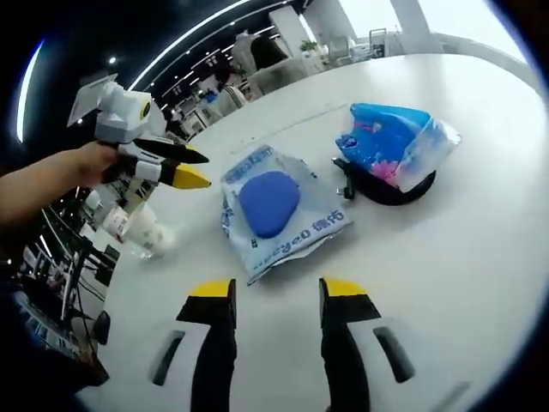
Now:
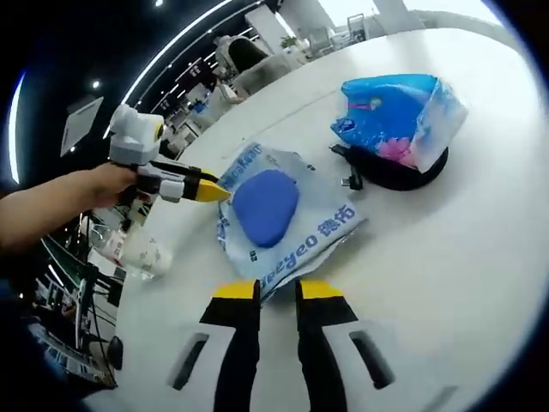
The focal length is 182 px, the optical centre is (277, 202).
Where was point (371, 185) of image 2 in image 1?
[362, 197]
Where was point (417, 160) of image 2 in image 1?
[400, 182]
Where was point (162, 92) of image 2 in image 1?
[176, 77]
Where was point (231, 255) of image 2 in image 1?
[233, 241]
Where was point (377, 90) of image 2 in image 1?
[379, 116]
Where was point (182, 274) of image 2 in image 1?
[183, 255]
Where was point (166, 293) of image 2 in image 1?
[165, 271]
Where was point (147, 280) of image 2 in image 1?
[145, 259]
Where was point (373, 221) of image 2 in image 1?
[358, 225]
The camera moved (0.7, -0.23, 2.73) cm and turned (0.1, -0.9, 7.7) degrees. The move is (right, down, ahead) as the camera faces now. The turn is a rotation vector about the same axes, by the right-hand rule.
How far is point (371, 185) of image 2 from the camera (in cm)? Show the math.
Match in image 1: (362, 197)
Lens distortion: too large to triangulate
Estimated depth ≈ 13.8 cm
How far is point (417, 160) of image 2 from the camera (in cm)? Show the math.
Match in image 1: (400, 182)
Lens distortion: too large to triangulate
Estimated depth ≈ 7.8 cm
